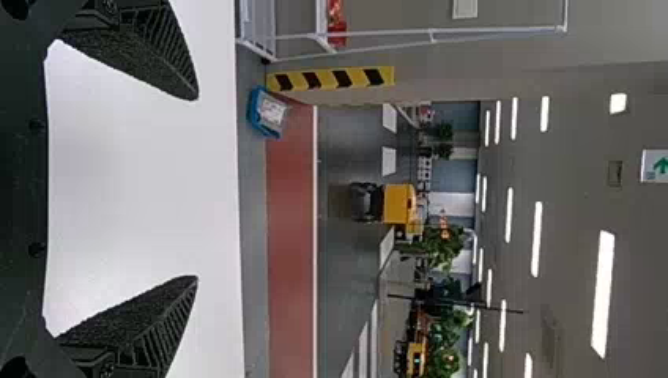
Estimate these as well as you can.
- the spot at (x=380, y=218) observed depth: 4.87 m
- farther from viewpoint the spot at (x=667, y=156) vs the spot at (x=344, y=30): the spot at (x=667, y=156)
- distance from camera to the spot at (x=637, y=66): 1.64 m
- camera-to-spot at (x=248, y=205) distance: 2.03 m
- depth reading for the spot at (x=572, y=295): 4.19 m
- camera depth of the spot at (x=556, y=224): 4.90 m
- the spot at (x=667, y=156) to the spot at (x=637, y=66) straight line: 1.12 m
